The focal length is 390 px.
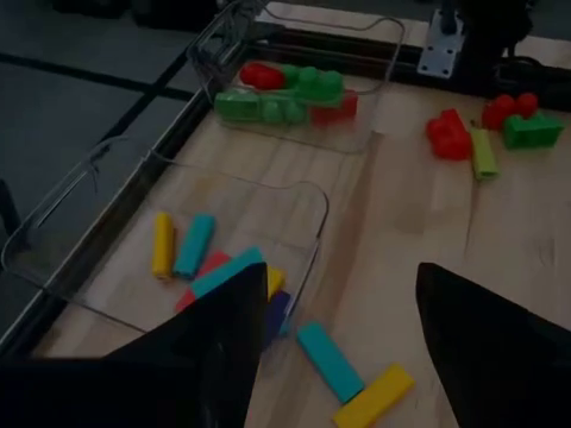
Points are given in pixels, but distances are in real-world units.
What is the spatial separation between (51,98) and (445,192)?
2270mm

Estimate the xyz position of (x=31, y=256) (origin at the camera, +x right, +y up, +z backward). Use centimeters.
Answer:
(-25.0, -4.2, -39.5)

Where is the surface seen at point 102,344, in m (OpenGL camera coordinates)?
(-0.180, -0.129, -0.391)

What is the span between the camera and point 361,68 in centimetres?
59.6

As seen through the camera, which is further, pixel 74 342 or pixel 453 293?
pixel 74 342

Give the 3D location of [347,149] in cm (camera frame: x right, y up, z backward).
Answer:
(8.4, 8.6, -51.1)

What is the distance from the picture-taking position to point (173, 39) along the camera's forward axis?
234.9 centimetres

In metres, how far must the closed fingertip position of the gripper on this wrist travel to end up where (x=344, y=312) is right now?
0.289

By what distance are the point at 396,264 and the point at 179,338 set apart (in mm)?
371

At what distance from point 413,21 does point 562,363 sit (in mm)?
737

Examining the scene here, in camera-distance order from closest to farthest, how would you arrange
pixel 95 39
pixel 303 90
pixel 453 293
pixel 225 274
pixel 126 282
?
1. pixel 453 293
2. pixel 225 274
3. pixel 126 282
4. pixel 303 90
5. pixel 95 39

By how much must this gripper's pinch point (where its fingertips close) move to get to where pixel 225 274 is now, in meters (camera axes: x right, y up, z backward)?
(-0.076, -0.039, -0.278)

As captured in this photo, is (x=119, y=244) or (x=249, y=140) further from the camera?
(x=249, y=140)

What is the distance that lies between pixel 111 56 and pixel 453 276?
2.621 meters

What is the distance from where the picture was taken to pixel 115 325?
40.1 centimetres

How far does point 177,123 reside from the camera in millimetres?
548

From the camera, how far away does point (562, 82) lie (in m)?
0.524

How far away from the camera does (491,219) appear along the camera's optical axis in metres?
0.427

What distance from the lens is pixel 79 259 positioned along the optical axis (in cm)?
43.4

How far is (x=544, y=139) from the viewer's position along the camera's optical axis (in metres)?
0.473

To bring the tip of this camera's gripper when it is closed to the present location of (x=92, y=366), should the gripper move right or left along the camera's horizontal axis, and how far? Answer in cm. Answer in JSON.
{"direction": "left", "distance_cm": 3.5}

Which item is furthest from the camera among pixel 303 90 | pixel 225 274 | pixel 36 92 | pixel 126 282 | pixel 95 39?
pixel 95 39

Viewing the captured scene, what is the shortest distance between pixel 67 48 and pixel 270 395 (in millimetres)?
2697

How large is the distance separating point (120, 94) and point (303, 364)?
81.67 inches

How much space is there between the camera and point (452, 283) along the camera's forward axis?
89 millimetres

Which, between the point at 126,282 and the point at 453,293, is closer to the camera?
the point at 453,293

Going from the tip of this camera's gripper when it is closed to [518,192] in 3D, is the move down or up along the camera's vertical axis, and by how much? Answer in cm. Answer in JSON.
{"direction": "up", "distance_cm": 4.7}
